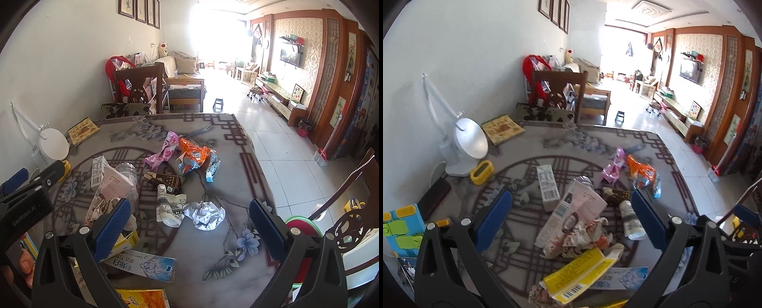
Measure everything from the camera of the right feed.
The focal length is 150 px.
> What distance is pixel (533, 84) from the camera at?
Pixel (533, 84) sits about 100.7 cm away.
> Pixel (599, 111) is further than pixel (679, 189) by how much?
The gap is 179.0 cm.
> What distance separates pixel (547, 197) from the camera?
It's 30.4 cm away.
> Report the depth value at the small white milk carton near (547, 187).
Roughly 32.6 cm.
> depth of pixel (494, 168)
I'd estimate 43.2 cm.
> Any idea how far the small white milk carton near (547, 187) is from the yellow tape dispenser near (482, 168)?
23.3 cm or so.
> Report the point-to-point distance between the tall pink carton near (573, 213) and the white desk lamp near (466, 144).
That's roughly 38.6 cm.
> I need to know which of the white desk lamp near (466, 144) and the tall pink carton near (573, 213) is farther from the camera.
It's the white desk lamp.
